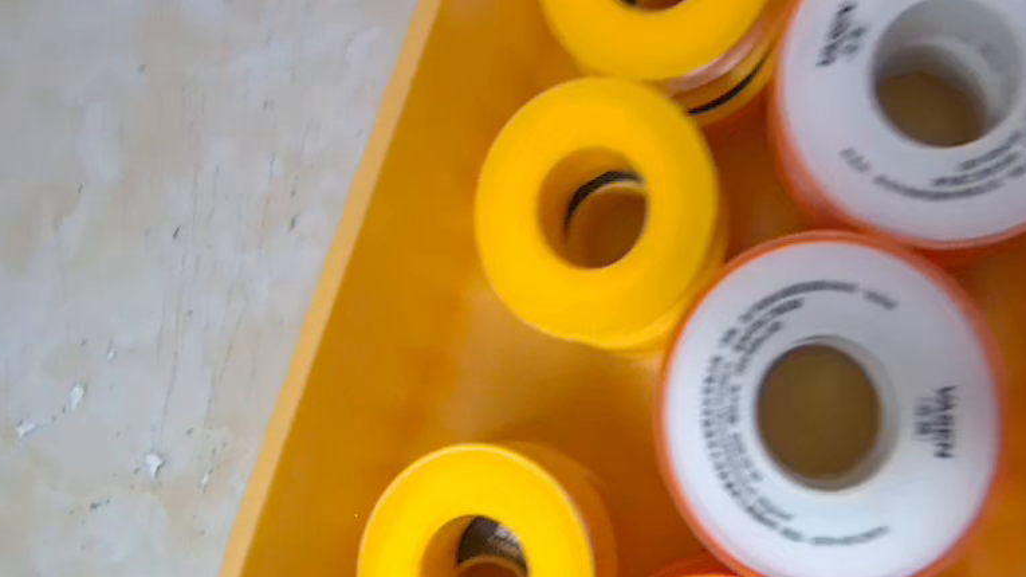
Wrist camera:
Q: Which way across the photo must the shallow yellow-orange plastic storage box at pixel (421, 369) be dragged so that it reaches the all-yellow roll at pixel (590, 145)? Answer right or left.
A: Right.
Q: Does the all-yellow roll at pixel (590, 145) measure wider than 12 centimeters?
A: No.
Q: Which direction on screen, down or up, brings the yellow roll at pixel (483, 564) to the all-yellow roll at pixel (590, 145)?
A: Up.
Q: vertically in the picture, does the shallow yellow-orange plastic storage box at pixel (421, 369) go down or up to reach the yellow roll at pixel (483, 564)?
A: Down.
